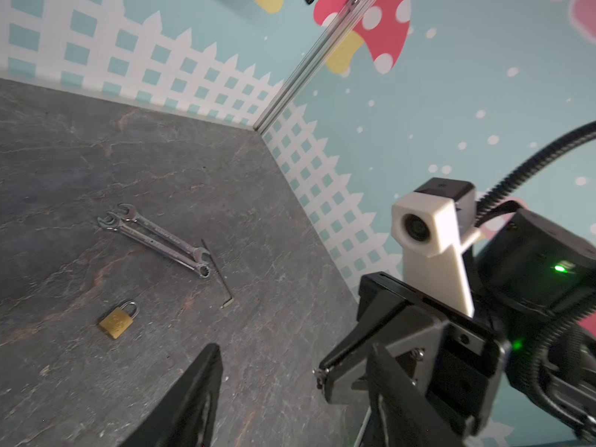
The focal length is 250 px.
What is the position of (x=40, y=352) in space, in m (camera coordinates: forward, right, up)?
(0.240, -0.251, -0.117)

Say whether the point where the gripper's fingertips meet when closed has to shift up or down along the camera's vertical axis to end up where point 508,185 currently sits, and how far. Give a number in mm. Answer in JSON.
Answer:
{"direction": "up", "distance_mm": 71}

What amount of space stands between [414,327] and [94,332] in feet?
1.068

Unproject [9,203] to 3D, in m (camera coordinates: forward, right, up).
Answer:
(0.275, -0.328, 0.021)

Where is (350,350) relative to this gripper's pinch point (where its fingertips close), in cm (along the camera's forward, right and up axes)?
(6.2, 3.5, -2.5)

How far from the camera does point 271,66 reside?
646 millimetres

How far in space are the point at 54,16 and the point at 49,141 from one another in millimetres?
173

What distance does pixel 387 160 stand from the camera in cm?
63.7

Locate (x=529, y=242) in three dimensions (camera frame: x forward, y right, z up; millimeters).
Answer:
(180, 162, -12)

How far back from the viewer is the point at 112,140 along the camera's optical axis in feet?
1.320

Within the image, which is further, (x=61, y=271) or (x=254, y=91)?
(x=254, y=91)

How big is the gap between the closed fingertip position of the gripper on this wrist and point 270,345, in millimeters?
364

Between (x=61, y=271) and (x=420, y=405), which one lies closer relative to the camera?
(x=420, y=405)

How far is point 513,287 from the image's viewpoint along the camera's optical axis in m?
0.190

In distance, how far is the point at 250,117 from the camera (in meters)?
0.770

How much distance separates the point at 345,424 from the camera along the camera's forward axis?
0.455 m

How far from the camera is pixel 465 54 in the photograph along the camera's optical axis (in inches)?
20.52

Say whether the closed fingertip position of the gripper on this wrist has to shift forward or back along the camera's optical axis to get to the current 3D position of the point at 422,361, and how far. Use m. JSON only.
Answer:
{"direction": "forward", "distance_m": 0.069}

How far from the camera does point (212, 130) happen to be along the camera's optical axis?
2.005 ft

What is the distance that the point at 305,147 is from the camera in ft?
2.488

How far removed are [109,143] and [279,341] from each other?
0.423 meters

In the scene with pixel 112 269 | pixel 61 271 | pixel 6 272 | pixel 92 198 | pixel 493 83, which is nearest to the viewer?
pixel 6 272

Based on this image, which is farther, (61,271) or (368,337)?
(61,271)

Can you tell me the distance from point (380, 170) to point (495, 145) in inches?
9.18

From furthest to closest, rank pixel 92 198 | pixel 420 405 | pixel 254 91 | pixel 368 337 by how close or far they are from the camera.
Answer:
pixel 254 91, pixel 92 198, pixel 368 337, pixel 420 405

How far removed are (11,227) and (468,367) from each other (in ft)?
1.451

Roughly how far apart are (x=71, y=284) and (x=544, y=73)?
2.642 ft
